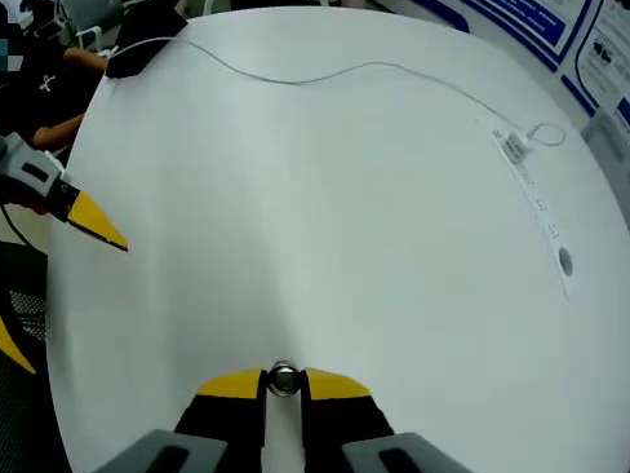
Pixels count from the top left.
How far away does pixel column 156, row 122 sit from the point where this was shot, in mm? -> 253
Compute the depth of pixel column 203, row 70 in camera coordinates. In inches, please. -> 12
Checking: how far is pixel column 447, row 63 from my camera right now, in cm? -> 41
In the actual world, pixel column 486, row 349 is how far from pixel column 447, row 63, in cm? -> 50
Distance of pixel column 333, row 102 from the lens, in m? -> 0.29
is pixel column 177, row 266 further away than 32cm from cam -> No.
